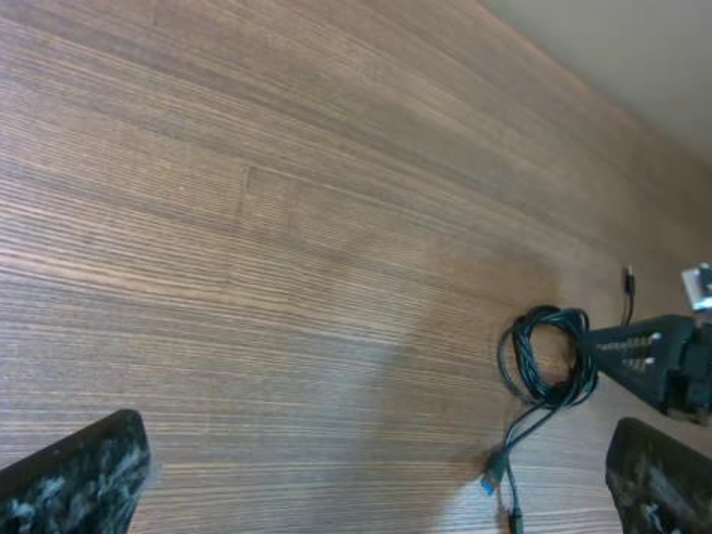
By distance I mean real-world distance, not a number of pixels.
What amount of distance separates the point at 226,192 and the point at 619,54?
1.740 ft

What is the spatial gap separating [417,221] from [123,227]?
21.4 centimetres

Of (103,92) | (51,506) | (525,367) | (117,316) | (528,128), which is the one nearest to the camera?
(51,506)

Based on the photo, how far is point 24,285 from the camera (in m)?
0.241

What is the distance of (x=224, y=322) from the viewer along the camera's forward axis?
0.289 m

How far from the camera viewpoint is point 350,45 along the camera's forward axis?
1.291 feet

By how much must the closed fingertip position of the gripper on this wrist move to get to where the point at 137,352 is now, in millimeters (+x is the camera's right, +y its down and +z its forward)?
(-120, 11, 165)

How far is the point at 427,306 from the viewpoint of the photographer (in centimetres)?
37.5

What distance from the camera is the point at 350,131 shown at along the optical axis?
37.4 cm

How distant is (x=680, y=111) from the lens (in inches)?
25.82

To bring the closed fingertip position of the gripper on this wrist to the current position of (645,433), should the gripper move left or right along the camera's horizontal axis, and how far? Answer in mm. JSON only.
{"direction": "right", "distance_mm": 46}

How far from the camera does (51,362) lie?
0.240 m

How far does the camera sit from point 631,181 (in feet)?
1.999

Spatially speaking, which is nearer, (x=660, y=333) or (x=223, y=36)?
(x=223, y=36)

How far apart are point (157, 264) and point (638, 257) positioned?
0.550m

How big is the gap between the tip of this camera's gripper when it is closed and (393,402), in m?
0.252

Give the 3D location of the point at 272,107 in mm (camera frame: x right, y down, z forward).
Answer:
(-58, -112, 340)

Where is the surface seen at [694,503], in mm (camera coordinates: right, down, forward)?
(50, 35, 68)

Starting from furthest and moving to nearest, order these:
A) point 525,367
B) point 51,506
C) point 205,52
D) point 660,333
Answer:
point 525,367 > point 660,333 > point 205,52 > point 51,506

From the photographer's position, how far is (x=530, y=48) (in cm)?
54.6

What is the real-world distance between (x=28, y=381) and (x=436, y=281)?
0.271m

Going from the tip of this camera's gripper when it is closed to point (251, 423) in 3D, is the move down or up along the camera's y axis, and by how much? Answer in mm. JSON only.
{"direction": "down", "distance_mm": 57}

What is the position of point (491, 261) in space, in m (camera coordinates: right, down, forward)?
(0.122, -0.005, 0.426)

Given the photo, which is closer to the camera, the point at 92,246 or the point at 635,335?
the point at 92,246

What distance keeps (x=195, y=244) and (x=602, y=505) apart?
1.413ft

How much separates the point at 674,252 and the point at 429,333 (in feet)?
1.532
